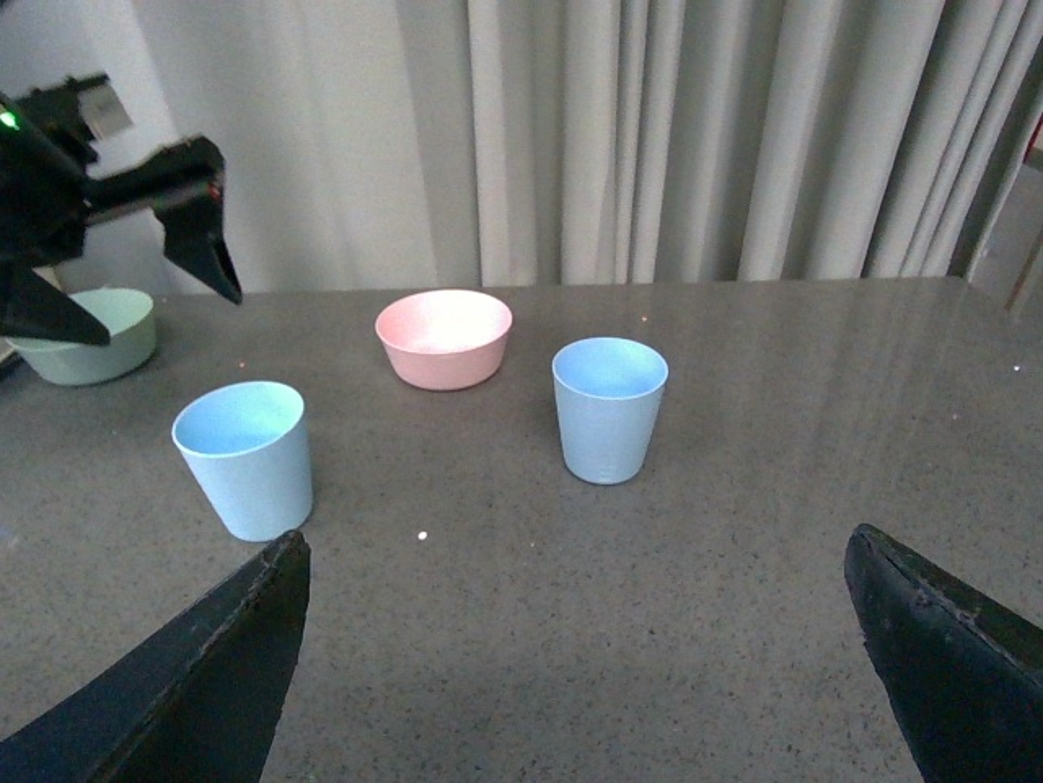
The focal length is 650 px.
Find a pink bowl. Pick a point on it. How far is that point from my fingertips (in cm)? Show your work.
Where the fingertips would meet: pixel (572, 545), depth ≈ 10.0 cm
Pink bowl: pixel (444, 338), depth ≈ 62.9 cm
Ahead = object depth - fingertip depth = 62.9 - 10.0 = 52.9 cm
Right of the fingertips ≈ -8.3 cm
Down from the fingertips ≈ -8.1 cm
Straight-line distance = sqrt(ahead^2 + right^2 + down^2) = sqrt(52.9^2 + (-8.3)^2 + (-8.1)^2) = 54.2 cm
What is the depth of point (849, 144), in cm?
65.9
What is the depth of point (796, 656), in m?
0.342
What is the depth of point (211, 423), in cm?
40.4
